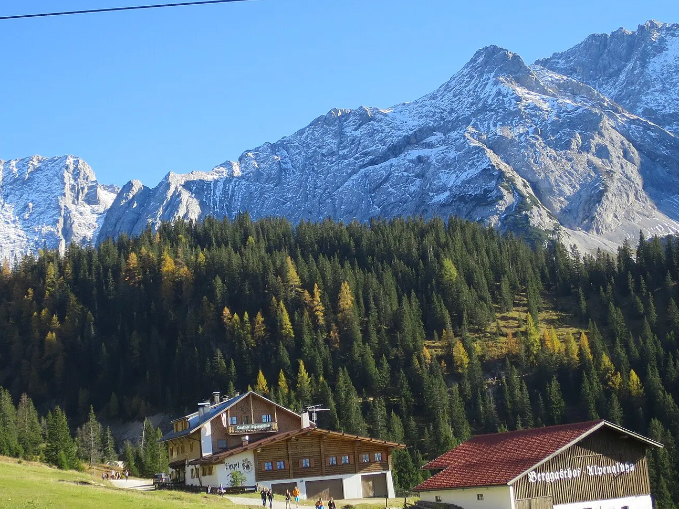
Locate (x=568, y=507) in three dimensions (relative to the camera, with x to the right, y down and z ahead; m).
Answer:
(17.83, 19.70, 69.41)

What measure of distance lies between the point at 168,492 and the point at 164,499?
16.8 m

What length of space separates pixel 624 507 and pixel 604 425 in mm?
6635

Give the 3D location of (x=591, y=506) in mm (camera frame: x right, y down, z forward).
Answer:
(20129, 20168, 71356)

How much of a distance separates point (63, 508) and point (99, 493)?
32.4 ft

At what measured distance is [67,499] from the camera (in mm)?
52565

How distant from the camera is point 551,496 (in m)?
68.7

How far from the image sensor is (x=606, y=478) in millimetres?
72832

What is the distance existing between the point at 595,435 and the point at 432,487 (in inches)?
547

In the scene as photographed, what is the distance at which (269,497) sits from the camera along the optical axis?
74242 millimetres

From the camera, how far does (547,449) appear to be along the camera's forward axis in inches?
2757

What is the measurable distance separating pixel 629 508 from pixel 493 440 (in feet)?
39.6

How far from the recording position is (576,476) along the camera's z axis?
71.1m

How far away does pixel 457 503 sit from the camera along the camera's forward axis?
71.0 m

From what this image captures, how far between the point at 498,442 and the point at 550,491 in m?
7.76

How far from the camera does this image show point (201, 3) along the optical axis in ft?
72.0

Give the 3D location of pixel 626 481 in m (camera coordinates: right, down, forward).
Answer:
(23.72, 18.82, 73.84)

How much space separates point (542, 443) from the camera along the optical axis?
71.5 meters
